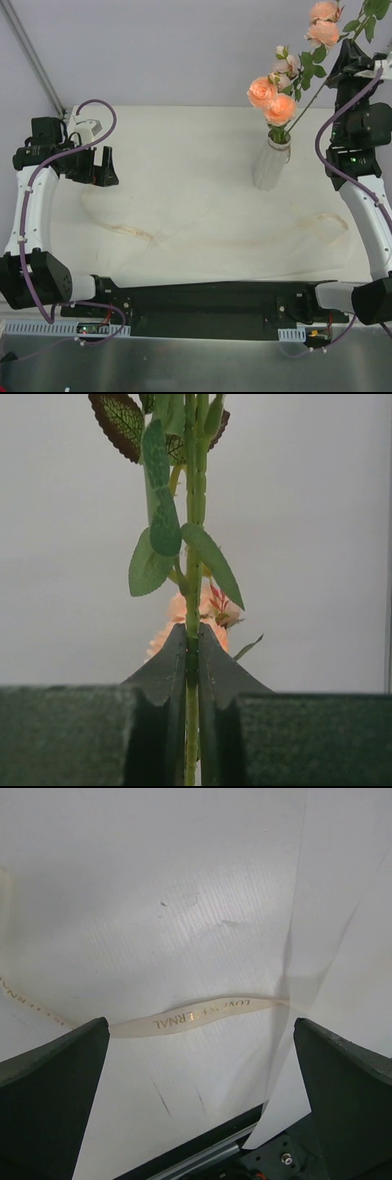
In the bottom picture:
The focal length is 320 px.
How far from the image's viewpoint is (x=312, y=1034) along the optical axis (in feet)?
0.40

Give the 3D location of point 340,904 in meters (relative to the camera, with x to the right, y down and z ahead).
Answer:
(0.171, -0.093, 0.373)

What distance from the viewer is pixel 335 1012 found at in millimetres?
399

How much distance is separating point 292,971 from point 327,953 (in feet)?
0.16

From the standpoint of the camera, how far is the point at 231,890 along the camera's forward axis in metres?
0.34

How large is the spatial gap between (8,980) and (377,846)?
0.43 metres

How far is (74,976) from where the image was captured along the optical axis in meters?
0.32

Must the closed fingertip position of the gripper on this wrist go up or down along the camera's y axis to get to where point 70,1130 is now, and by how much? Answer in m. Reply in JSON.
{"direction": "down", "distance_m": 0.030}

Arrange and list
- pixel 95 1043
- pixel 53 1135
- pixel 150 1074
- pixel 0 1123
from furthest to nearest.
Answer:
1. pixel 150 1074
2. pixel 95 1043
3. pixel 53 1135
4. pixel 0 1123

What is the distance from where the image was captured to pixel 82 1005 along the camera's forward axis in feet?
1.07

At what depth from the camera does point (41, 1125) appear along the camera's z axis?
9.0cm

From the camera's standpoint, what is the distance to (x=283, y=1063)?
0.40m

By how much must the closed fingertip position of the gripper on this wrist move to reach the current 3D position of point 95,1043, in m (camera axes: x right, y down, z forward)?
(-0.043, 0.005, -0.017)

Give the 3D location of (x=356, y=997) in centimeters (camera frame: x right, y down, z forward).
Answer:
(20.5, 1.7, 40.3)

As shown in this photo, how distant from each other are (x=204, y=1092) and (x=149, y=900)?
22.8cm

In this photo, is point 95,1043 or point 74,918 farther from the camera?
point 74,918

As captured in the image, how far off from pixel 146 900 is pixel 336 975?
0.24 meters

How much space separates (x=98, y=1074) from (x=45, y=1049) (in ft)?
0.12

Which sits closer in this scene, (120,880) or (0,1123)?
(0,1123)

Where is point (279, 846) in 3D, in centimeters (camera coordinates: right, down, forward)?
(9.0, -14.7, 34.3)

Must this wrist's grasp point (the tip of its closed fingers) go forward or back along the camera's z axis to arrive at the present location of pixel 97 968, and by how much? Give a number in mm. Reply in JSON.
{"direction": "forward", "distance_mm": 175}

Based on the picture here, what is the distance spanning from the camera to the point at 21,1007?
1.029 feet

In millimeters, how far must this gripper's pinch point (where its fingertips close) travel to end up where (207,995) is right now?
208

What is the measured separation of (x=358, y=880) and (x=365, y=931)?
6.2 centimetres

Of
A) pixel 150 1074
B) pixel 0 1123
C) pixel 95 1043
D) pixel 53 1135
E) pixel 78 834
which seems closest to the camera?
pixel 0 1123

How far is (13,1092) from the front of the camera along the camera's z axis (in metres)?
0.08

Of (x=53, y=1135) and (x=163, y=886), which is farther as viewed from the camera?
(x=163, y=886)
